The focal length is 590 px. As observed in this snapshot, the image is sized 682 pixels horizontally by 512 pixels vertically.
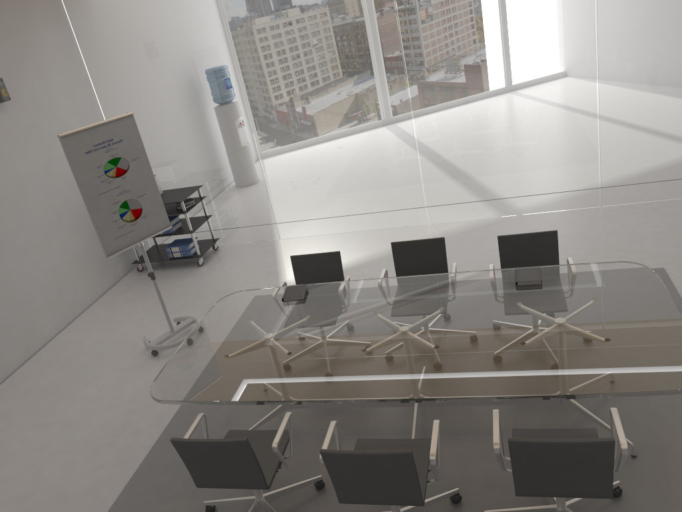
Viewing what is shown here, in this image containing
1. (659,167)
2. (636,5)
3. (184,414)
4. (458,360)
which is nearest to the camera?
(458,360)

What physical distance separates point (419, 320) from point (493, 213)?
135 inches

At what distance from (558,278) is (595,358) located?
0.88 meters

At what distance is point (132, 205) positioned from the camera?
5.07 metres

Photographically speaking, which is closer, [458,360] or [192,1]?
[458,360]

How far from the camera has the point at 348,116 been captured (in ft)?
21.6

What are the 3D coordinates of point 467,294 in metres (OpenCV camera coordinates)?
(0.82, 0.25, 3.84)

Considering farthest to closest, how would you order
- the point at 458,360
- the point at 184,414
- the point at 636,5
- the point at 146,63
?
the point at 146,63 → the point at 636,5 → the point at 184,414 → the point at 458,360

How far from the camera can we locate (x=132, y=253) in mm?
7604

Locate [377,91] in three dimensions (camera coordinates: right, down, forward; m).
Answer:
(0.40, -1.78, 6.41)

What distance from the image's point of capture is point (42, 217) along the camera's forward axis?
6.19 meters

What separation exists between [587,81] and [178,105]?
451 centimetres

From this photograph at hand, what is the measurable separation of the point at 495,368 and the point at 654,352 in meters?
0.78

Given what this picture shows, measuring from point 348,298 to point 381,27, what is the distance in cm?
334

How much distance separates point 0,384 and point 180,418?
2.22 meters

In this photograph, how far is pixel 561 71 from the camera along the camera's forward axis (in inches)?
233

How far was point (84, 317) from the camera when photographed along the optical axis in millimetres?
6493

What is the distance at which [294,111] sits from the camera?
670 cm

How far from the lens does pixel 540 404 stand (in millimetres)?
3651

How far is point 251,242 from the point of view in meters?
7.59

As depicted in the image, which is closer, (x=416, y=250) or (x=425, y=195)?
(x=416, y=250)

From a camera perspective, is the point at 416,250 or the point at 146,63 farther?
the point at 146,63

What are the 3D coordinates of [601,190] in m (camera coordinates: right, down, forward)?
(2.80, -0.71, 6.36)
